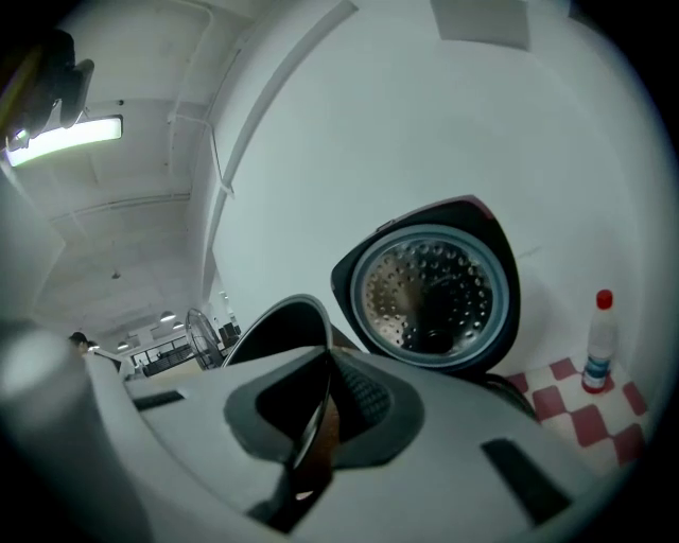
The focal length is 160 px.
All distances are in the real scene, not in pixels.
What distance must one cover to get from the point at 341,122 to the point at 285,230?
0.447 metres

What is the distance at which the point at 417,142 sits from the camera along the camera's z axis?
0.290 metres

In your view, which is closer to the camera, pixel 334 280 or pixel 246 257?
pixel 334 280

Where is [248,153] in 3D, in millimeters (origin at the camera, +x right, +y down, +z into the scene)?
(-476, -674, 730)

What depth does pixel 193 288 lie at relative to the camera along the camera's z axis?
300.5 cm

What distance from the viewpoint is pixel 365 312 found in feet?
0.886

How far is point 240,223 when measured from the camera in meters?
0.925

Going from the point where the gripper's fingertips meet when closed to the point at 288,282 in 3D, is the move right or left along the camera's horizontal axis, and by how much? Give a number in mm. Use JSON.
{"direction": "left", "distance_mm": 198}

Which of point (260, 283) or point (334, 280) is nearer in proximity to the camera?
point (334, 280)

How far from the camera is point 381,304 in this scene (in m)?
0.251

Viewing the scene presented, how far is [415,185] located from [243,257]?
1042 mm

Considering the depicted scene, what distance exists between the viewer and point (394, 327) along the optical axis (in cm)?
25.0

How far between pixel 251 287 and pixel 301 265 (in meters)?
0.581

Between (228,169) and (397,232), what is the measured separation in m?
1.162

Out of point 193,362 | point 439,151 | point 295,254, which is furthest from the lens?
point 193,362

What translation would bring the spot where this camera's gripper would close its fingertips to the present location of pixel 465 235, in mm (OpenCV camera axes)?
(157, -93, 42)

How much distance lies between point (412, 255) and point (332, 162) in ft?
1.347

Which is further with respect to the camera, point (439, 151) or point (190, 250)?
point (190, 250)

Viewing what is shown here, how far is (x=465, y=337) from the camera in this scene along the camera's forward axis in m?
0.186

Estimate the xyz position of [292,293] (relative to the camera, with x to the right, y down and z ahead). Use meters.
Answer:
(-0.185, 0.102, 0.723)

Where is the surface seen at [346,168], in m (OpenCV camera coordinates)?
(0.041, -0.302, 0.420)

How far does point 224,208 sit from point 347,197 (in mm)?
1138

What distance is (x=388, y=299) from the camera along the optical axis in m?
0.240

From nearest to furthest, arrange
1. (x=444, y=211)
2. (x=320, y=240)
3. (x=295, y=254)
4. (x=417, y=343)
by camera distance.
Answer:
(x=444, y=211) → (x=417, y=343) → (x=320, y=240) → (x=295, y=254)

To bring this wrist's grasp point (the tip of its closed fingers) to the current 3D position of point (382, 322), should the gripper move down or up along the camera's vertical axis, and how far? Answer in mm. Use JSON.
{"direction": "down", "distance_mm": 36}

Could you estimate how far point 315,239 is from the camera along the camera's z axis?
0.557m

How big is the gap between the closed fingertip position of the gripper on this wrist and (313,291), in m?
0.525
